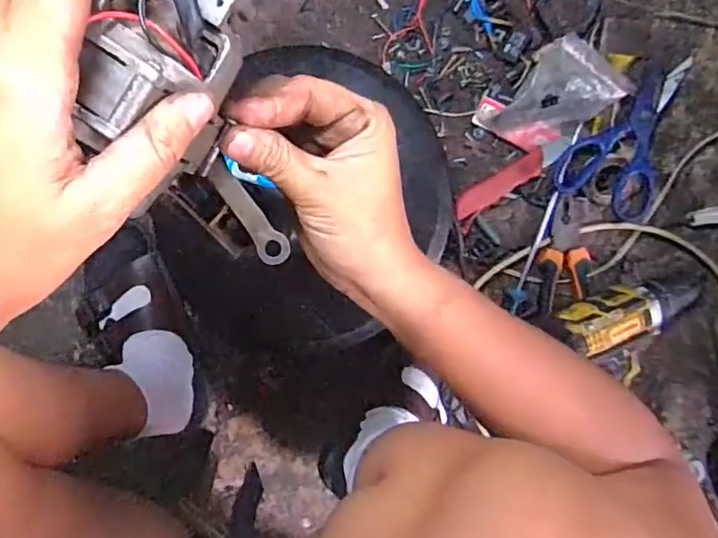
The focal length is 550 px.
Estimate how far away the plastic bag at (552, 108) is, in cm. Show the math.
Edge pixels: (508, 142), (602, 55)
True span ≈ 13.4 cm
Span in the image = √((602 − 508)² + (142 − 55)²) = 128 px
Depth = focal length × true span / span in the image = 550 × 13.4 / 128 = 57.6 cm
